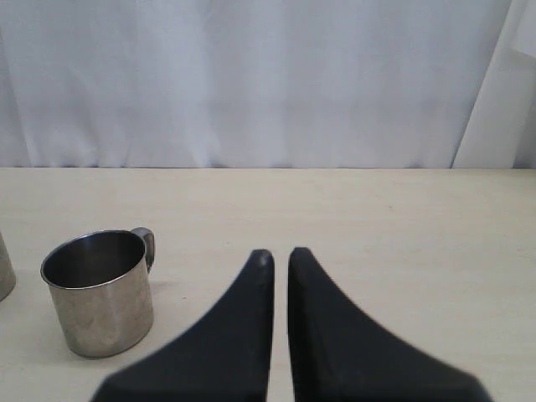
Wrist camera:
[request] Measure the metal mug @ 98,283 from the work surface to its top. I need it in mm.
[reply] 81 mm
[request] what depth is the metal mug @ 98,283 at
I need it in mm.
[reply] 404 mm
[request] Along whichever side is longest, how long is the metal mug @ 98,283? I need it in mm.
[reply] 111 mm
